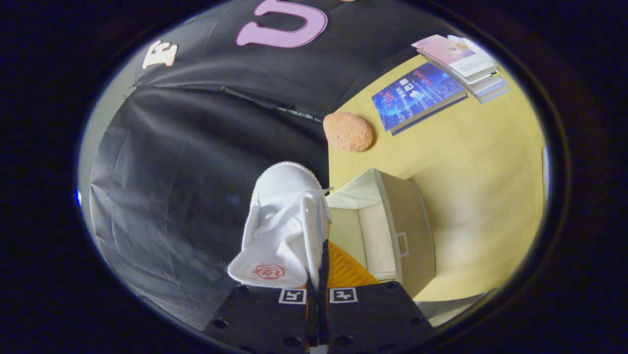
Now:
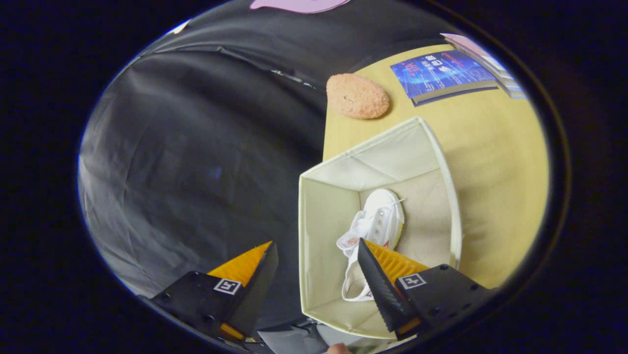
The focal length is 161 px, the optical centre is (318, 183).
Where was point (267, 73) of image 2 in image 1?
[273, 111]
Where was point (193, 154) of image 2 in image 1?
[225, 190]
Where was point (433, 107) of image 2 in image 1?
[407, 134]
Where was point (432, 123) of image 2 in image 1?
[406, 149]
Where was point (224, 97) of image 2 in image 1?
[241, 140]
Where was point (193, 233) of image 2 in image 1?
[232, 253]
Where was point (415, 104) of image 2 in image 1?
[392, 133]
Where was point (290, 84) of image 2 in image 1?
[294, 120]
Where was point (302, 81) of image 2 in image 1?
[304, 114]
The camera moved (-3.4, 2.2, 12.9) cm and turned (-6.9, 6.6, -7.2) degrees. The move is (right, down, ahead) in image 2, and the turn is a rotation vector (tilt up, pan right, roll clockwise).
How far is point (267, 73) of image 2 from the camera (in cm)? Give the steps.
Same point in image 1: (273, 111)
Lens distortion: too large to triangulate
Depth by eye ≈ 51.9 cm
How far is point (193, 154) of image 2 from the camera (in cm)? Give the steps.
Same point in image 1: (225, 190)
Lens distortion: too large to triangulate
Depth by eye ≈ 39.2 cm
